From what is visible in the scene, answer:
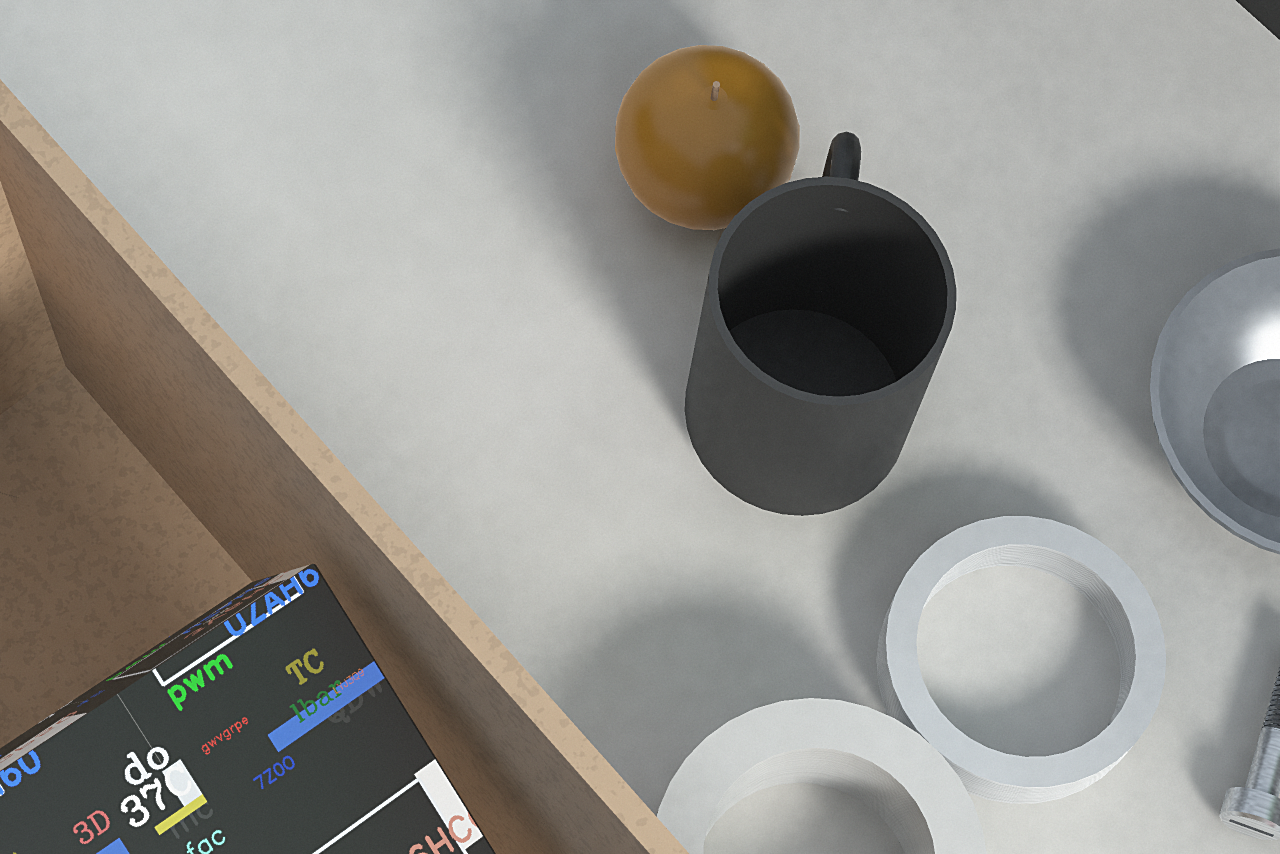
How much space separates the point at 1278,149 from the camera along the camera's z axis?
1.069 metres

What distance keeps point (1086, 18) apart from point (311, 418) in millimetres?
337

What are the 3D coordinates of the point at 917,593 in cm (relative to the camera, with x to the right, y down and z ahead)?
(9.6, 5.7, 97.1)

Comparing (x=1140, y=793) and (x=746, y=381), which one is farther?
(x=1140, y=793)

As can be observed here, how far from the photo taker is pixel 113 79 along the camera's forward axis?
105.1cm

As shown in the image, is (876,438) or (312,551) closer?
(312,551)

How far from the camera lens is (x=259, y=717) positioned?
30.66 inches

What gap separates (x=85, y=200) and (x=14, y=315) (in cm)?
16.4

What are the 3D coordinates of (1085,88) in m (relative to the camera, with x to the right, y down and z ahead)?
(0.170, -0.129, 1.073)

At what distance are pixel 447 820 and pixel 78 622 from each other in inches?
8.95

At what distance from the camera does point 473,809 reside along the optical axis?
917mm

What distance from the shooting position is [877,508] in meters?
1.007

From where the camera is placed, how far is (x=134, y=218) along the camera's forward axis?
1.031 meters

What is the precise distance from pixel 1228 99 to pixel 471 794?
40.9 cm

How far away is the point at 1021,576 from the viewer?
1.001 m

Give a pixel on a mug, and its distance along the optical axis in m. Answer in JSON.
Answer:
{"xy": [817, 327], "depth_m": 1.027}

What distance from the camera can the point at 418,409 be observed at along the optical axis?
1.011m
